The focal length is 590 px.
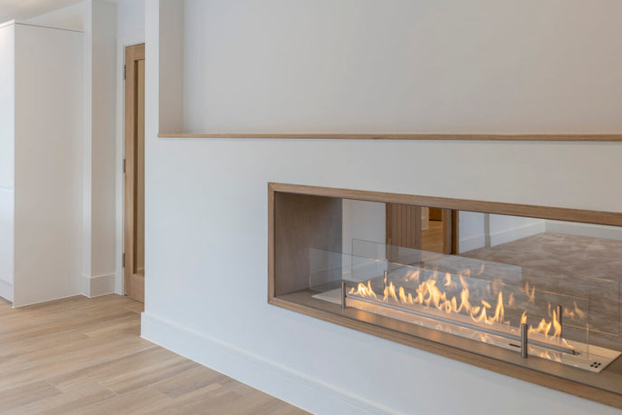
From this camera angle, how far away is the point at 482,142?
8.07ft

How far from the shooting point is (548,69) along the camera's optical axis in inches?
99.8

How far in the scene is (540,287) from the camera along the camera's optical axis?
254 centimetres

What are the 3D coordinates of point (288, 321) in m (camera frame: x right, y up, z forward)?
(-0.14, -0.57, 3.16)

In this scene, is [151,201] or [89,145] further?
[89,145]

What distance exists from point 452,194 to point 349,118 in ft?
2.48

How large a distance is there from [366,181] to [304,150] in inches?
14.6

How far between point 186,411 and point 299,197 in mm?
1202

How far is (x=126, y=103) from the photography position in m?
4.62

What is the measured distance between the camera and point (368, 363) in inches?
113

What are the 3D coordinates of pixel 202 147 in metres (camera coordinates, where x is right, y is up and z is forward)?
(-0.65, 0.36, 3.46)

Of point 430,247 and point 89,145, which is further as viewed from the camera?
point 89,145

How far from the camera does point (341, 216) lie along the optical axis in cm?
320

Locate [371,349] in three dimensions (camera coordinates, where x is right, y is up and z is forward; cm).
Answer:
(24, -62, 286)

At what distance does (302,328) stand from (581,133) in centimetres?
151

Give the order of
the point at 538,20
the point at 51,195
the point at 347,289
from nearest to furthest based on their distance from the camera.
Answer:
the point at 538,20
the point at 347,289
the point at 51,195

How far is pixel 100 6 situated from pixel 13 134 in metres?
1.29

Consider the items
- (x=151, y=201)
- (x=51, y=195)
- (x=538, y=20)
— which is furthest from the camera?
(x=51, y=195)

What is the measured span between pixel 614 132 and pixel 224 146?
1821mm

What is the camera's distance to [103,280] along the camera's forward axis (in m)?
4.82

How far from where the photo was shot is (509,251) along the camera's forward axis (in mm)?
2643

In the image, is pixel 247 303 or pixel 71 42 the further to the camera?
pixel 71 42

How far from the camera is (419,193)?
2.64 meters
